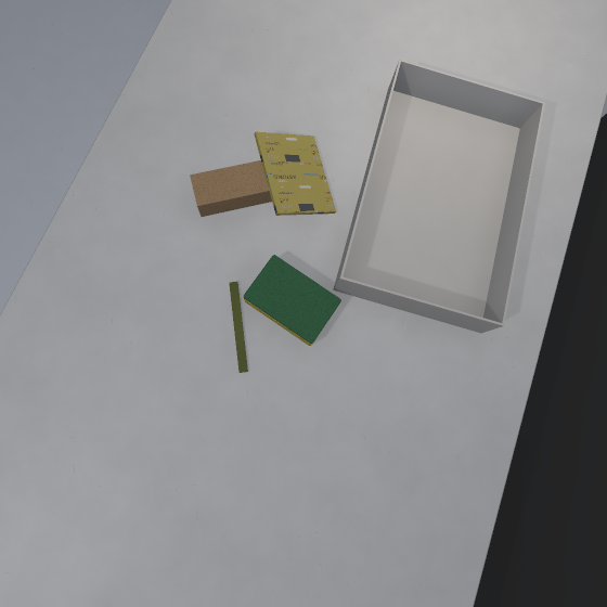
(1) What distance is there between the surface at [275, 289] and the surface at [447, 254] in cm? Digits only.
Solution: 25.8
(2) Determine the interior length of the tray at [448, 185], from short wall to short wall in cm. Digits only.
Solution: 33.3
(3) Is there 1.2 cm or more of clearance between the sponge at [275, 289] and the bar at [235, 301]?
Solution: No.
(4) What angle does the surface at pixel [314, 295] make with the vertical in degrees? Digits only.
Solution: 90
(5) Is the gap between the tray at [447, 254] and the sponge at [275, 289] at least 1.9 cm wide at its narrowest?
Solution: No.
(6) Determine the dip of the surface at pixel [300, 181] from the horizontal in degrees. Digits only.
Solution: 25
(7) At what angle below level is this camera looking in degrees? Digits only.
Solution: 77
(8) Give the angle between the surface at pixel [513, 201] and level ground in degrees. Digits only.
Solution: 90
